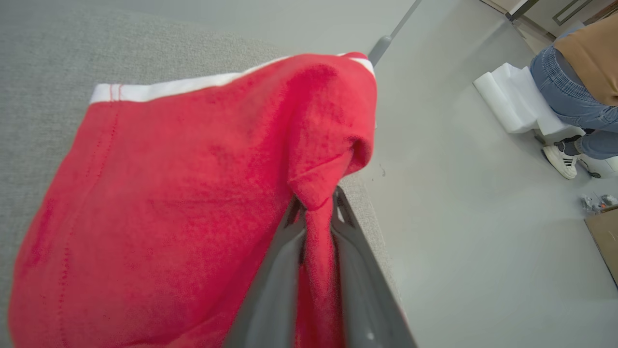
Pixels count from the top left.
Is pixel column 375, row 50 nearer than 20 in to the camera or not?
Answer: No.
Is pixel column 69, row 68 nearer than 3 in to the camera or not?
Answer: No.
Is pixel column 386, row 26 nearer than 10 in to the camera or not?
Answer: No.
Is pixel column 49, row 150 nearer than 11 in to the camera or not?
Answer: Yes.
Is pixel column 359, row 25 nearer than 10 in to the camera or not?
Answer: No.
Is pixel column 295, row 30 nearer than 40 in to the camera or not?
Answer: Yes.
